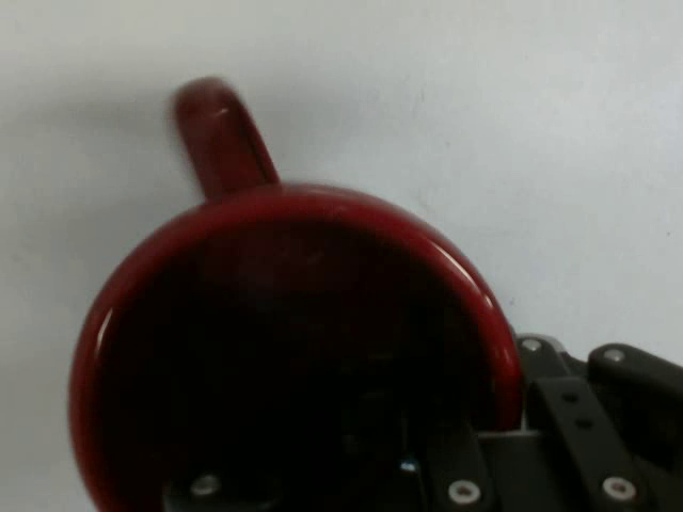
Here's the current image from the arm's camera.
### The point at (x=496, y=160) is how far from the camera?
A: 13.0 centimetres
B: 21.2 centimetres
B: 21.2 centimetres

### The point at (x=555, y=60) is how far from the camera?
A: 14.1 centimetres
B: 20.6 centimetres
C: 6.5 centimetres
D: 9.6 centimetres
B: 20.6 centimetres

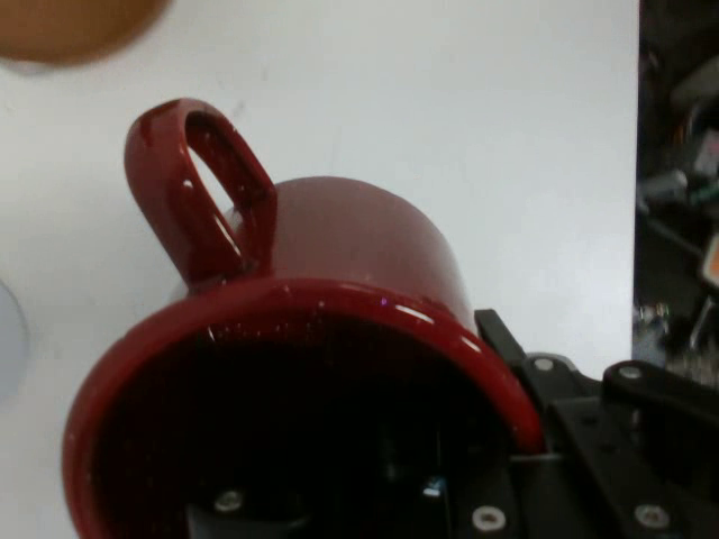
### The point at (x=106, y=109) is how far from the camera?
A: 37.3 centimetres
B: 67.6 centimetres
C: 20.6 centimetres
A: 37.3 centimetres

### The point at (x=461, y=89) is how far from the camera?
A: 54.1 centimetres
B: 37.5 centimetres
B: 37.5 centimetres

